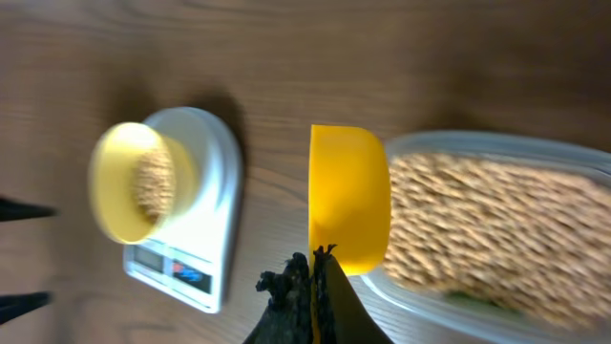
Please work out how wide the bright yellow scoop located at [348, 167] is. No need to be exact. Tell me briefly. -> It measures about 0.03 metres.
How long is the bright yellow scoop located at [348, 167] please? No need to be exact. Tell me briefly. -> That's around 0.06 metres.
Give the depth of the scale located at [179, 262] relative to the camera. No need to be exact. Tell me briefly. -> Around 0.36 metres.
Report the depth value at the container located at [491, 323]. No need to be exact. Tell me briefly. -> I'd estimate 0.19 metres.
